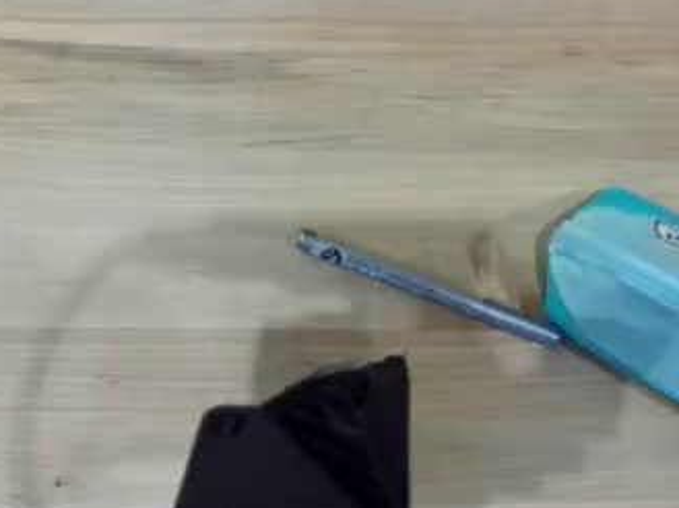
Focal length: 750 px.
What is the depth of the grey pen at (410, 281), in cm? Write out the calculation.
Physical span ≈ 14.3 cm
Edge pixels: (298, 238), (562, 341)
Span in the image = √((562 − 298)² + (341 − 238)²) = 283 px
Depth = focal length × physical span ÷ span in the image = 750 × 14.3 ÷ 283 = 37.9 cm
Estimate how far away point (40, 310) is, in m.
0.361
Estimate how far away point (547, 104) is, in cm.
39.4
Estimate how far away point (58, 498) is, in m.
0.363
